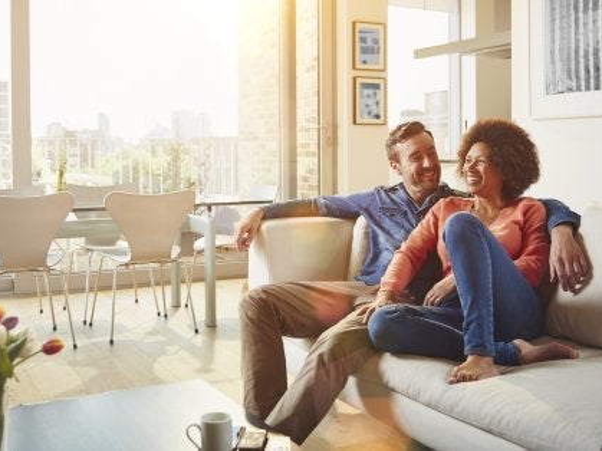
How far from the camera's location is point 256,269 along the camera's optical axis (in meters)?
3.29

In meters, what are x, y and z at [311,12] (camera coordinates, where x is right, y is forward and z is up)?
(0.09, 7.10, 1.84)

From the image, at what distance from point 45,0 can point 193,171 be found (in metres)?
1.77

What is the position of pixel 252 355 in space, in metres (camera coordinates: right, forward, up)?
(-0.17, 2.77, -0.44)

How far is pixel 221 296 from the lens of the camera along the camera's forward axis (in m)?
5.84

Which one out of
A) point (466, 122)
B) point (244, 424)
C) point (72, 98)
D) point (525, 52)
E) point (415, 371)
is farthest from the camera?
point (466, 122)

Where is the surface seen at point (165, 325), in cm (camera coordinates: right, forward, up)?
(-79, 480, -59)

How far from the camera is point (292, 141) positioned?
23.6ft

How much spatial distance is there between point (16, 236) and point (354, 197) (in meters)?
1.82

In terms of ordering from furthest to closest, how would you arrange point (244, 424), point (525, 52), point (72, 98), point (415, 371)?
point (72, 98) > point (525, 52) > point (415, 371) > point (244, 424)

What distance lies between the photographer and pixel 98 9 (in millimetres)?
6334

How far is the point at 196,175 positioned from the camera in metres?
6.90

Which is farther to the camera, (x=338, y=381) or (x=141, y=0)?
(x=141, y=0)

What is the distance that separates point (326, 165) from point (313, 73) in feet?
2.63

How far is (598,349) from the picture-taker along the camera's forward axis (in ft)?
7.85

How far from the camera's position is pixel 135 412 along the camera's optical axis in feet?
6.79

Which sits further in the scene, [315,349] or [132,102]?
[132,102]

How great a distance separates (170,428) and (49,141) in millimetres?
4536

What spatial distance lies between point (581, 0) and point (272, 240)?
238cm

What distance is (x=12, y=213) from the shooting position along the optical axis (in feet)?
13.2

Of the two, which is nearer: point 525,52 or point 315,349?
point 315,349

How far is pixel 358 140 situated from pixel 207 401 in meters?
5.11

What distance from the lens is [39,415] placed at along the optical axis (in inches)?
80.2
